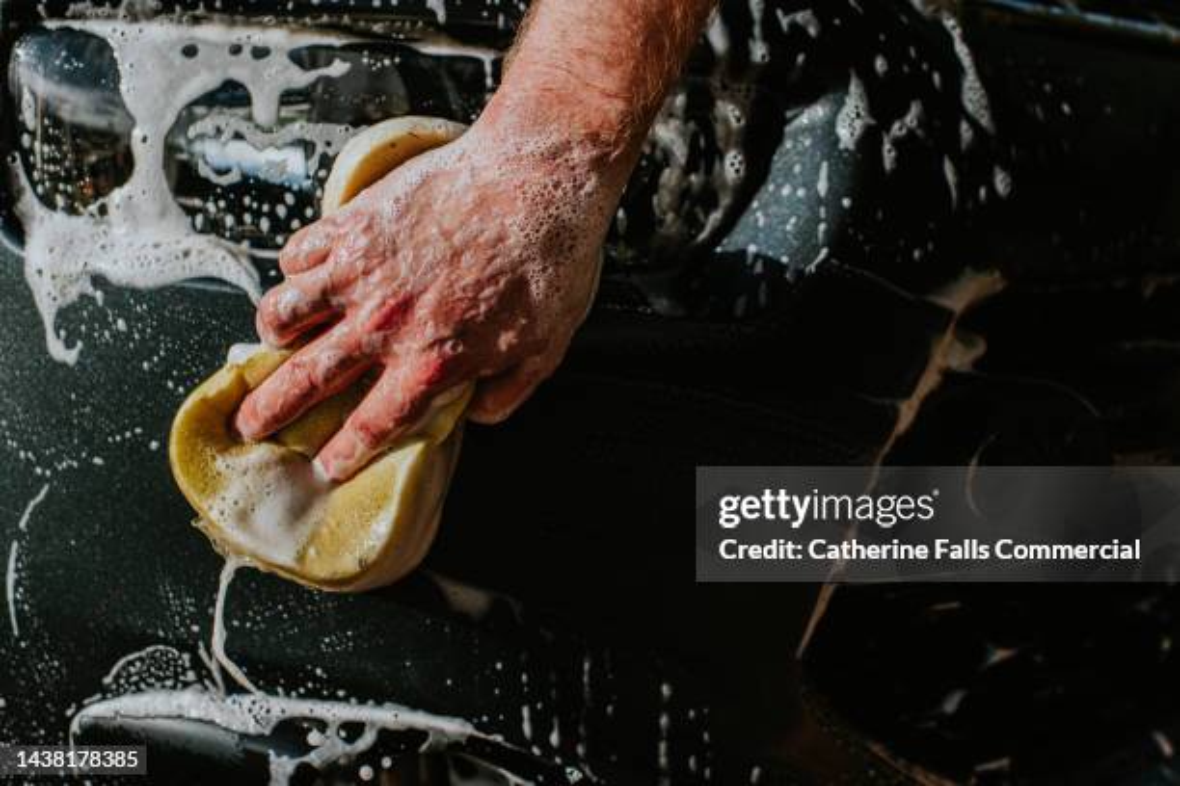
Input: To grasp the wet sponge at pixel (282, 472), what opening width is needed?
Output: about 117 millimeters
Input: Guess how far the wet sponge at pixel (282, 472) is from the lens.
Output: about 851 millimeters
Input: Sanity check: how long is the wet sponge at pixel (282, 472) really?
Output: about 195 millimeters
